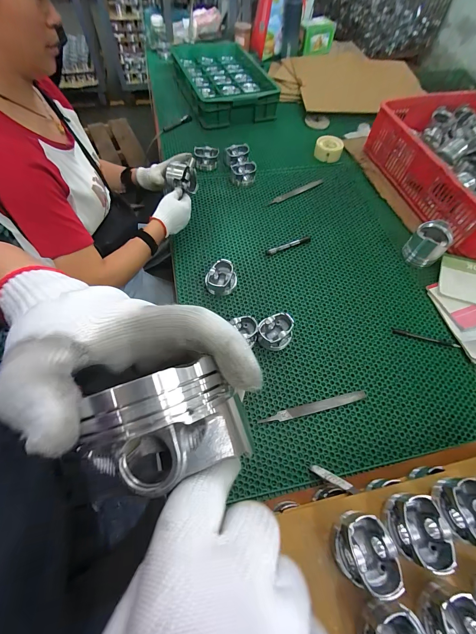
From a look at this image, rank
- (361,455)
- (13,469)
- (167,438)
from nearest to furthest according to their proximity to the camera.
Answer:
(167,438)
(13,469)
(361,455)

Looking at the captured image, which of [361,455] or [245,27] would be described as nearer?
[361,455]

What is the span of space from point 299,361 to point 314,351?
0.05 meters

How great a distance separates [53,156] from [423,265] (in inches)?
35.56

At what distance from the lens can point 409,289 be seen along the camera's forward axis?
732 millimetres

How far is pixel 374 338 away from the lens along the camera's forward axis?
659mm

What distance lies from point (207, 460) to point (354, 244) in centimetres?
82.1

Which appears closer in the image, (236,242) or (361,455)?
(361,455)

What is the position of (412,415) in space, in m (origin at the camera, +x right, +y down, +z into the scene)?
(0.366, 0.206, 0.578)

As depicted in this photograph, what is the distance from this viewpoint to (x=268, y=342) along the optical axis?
1.980ft

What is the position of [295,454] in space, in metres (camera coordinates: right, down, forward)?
(0.113, 0.267, 0.535)

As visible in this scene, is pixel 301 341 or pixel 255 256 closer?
pixel 301 341

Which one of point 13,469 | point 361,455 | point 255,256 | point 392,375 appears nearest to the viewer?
point 13,469

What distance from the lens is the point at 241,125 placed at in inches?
40.71

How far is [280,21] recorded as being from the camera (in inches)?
48.64

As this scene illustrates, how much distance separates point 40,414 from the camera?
0.11 meters

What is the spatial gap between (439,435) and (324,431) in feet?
0.78

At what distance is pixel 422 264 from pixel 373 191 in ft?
1.07

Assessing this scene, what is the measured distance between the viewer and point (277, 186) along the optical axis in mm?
923

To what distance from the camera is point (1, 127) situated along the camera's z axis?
1.481 ft

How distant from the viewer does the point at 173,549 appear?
9.4cm

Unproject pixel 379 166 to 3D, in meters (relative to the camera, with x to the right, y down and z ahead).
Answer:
(0.495, -0.526, 0.960)

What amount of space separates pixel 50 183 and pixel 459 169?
107.8cm
